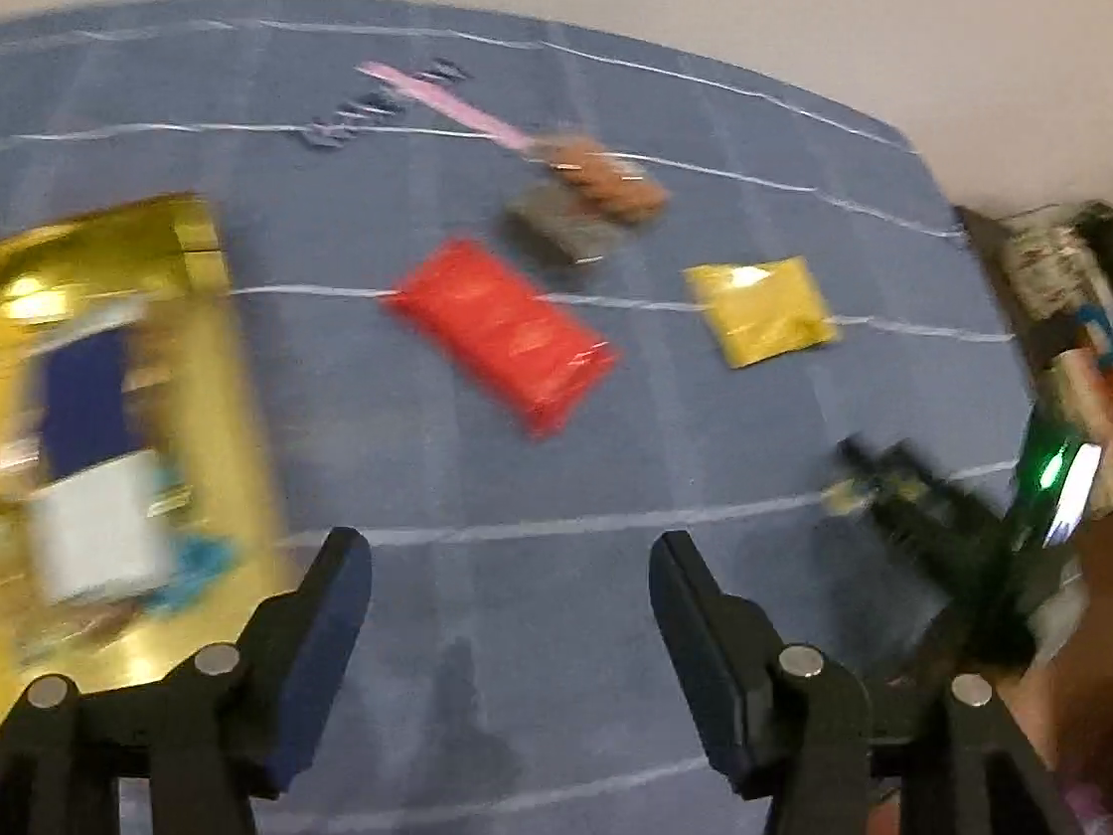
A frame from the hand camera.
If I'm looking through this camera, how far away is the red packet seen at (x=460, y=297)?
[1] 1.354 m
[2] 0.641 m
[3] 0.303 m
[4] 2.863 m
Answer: [3]
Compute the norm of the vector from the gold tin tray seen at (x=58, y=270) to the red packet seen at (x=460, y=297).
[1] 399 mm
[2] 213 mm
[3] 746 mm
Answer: [2]
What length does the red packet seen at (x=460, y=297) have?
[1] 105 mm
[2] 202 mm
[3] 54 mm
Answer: [1]
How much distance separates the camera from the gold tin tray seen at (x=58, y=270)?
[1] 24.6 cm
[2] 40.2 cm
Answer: [1]
